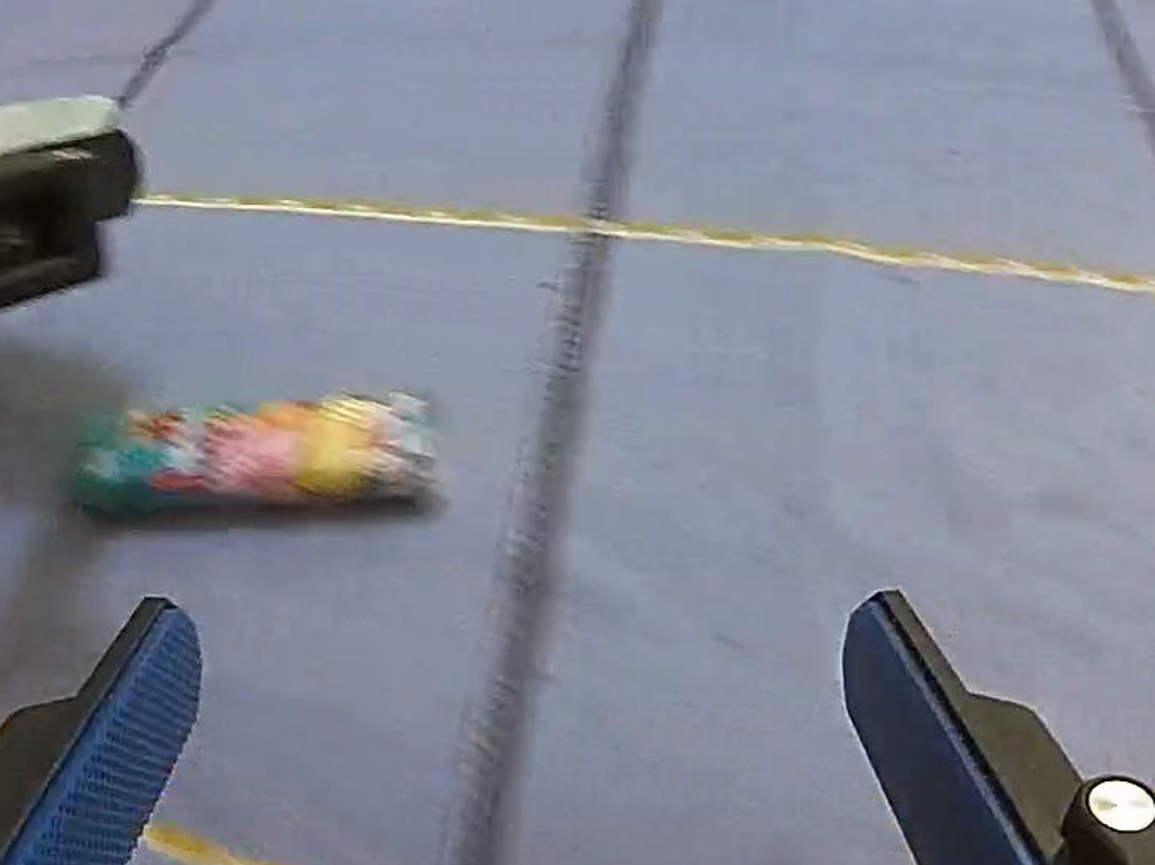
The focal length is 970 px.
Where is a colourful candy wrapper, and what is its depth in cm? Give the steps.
Pixel: (260, 457)
Opposite edges: (253, 407), (258, 508)
Span in the image = sqrt((258 - 253)^2 + (508 - 407)^2) = 101 px
Real span ≈ 2.1 cm
Depth = focal length * real span / span in the image = 970 * 2.1 / 101 = 20.2 cm
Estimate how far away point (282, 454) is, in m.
0.188
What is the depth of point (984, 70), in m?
0.263
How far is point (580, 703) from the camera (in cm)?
16.1
